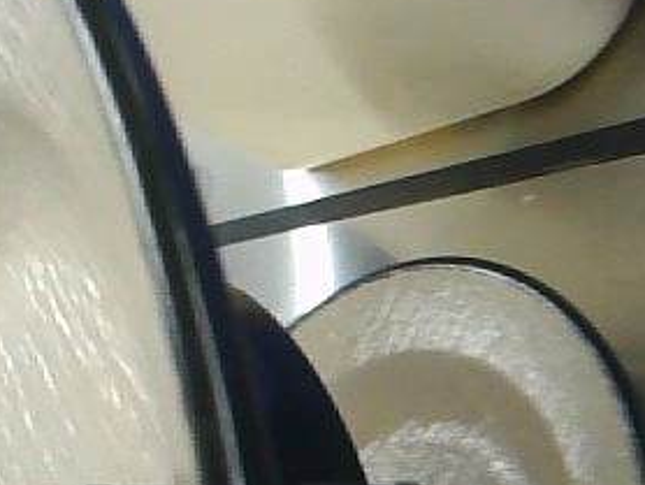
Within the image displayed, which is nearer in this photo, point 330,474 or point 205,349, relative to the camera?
point 205,349

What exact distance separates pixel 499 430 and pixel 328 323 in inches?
3.27

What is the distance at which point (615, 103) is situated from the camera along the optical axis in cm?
42.6

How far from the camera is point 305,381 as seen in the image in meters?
0.204

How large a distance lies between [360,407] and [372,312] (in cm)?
3.2

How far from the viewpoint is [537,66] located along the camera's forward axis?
0.436m

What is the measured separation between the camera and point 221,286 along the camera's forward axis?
99 mm

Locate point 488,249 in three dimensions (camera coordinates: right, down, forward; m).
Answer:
(0.063, 0.003, 0.440)

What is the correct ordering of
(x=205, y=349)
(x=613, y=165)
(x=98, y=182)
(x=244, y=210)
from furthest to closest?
(x=244, y=210)
(x=613, y=165)
(x=98, y=182)
(x=205, y=349)

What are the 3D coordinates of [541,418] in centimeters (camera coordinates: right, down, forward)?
(5.9, 4.8, 31.4)

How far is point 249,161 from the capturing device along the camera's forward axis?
61.9 centimetres

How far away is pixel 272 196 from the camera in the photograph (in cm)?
58.3

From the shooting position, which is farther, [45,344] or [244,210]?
[244,210]

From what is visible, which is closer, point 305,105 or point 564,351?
point 564,351

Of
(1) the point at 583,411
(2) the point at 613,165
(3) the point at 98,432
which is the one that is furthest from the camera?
(2) the point at 613,165

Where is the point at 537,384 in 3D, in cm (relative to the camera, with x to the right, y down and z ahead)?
(5.8, 3.9, 31.7)

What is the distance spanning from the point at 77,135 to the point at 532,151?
327 millimetres

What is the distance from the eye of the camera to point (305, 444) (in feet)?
0.657

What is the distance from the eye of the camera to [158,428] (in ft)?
0.492

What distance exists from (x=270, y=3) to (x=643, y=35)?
138mm

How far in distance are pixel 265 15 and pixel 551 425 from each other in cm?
21.0

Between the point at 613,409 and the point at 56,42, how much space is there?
203mm

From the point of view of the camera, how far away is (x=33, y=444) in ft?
0.603
